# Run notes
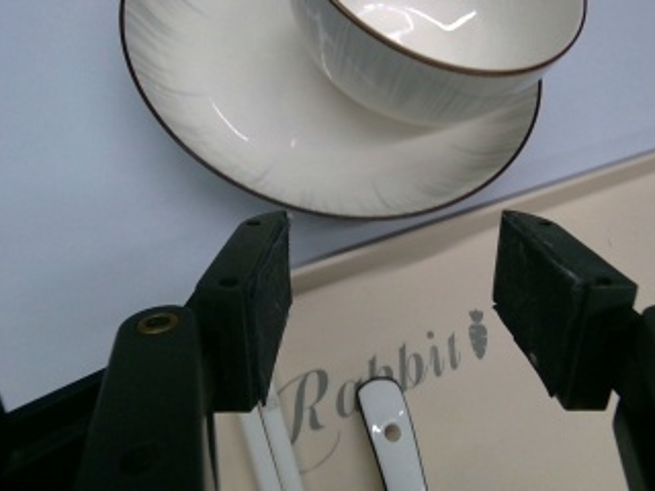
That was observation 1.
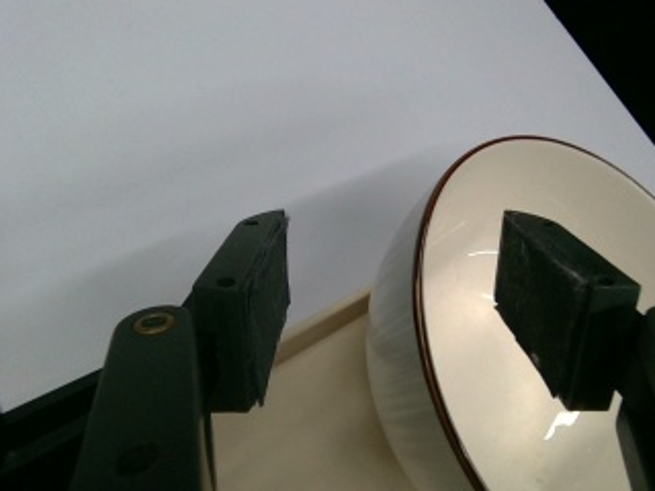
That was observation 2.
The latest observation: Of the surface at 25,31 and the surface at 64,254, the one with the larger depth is the surface at 25,31.
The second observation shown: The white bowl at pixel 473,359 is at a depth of 6.4 inches.
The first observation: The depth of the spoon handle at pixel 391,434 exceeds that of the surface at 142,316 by 3.3 inches.
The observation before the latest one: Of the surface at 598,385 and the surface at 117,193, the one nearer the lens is the surface at 598,385.
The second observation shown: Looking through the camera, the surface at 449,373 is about 6.2 inches away.
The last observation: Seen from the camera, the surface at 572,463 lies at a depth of 6.2 inches.
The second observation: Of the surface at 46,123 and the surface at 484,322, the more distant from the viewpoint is the surface at 484,322.
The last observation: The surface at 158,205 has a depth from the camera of 5.8 inches.
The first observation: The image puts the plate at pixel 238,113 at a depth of 7.8 inches.
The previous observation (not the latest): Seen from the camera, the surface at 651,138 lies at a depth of 9.3 inches.
